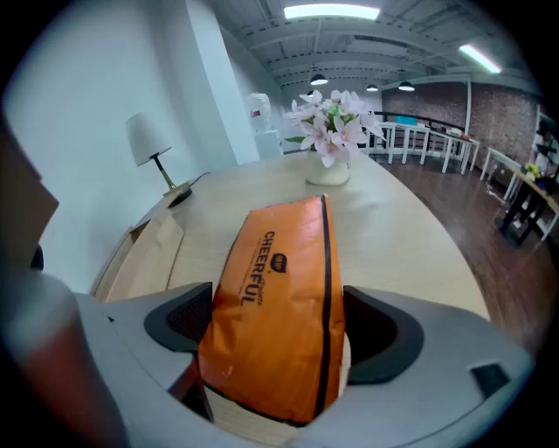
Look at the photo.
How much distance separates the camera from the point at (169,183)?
It's about 44.6cm away.
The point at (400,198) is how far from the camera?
Maybe 19.2cm.
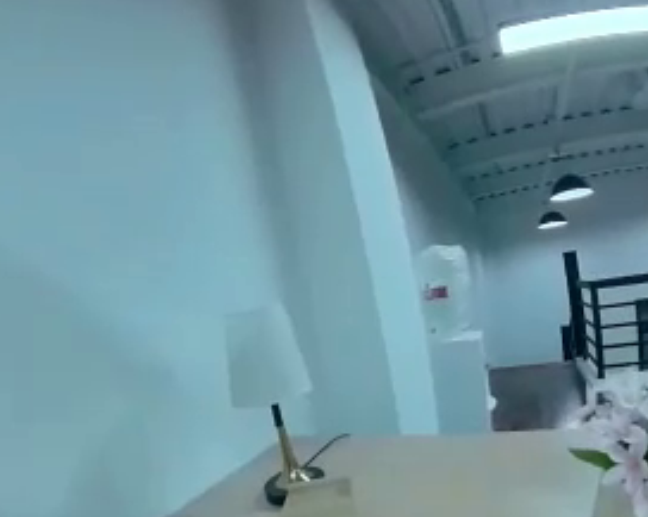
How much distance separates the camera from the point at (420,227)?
It's about 332.7cm away.
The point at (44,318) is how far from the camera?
Maybe 56.5cm.
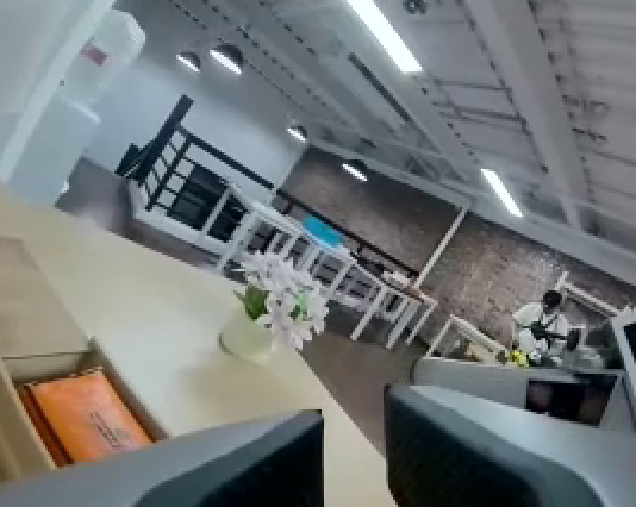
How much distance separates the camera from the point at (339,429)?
It's about 62.6cm away.
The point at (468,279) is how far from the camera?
Maybe 476.6cm.
